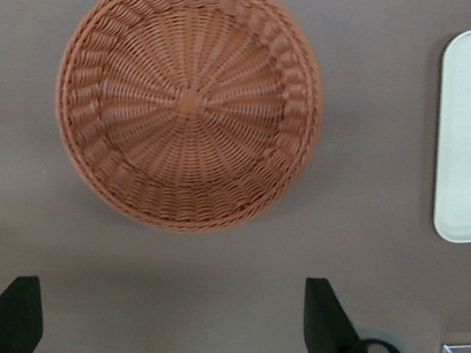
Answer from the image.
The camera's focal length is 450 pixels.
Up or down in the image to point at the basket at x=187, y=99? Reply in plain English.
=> Needs to go up.
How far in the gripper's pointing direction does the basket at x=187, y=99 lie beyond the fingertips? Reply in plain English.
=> Close to 379 millimeters.
